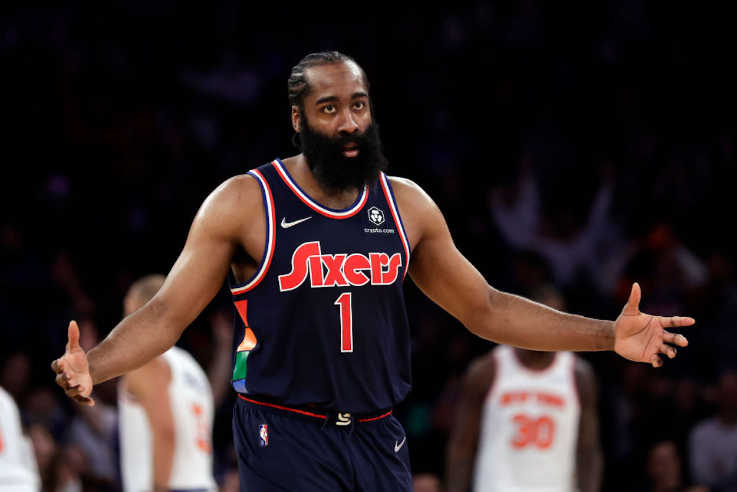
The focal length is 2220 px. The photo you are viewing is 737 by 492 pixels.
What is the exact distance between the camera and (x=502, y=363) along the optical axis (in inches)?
515

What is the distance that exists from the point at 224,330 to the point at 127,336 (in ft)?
31.1

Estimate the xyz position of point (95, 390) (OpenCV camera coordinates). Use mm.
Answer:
(-2297, 1212, 18672)

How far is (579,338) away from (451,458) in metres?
5.94

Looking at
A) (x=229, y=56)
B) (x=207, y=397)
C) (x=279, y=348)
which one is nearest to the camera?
(x=279, y=348)

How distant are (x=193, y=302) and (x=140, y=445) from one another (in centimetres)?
533

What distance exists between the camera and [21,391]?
58.4ft

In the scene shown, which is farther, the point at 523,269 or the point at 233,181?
the point at 523,269

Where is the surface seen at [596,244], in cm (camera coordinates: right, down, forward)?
(215, -1, 2094)

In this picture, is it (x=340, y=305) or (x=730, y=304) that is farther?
(x=730, y=304)

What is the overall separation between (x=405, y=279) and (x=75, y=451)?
5.82 meters

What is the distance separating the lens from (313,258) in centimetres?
703

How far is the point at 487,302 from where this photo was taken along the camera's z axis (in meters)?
7.83

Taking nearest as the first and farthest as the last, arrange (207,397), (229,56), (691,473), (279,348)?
(279,348)
(207,397)
(691,473)
(229,56)

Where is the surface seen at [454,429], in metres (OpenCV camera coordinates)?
(0.52, 1.12, 13.55)

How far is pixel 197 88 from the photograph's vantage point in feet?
75.9

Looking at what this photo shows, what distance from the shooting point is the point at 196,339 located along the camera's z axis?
19500 mm

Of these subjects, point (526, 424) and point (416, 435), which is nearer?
point (526, 424)

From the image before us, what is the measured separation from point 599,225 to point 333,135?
544 inches

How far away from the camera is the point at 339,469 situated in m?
7.00

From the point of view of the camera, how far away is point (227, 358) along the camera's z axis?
670 inches

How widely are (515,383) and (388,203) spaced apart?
217 inches

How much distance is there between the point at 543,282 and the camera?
18.3 m
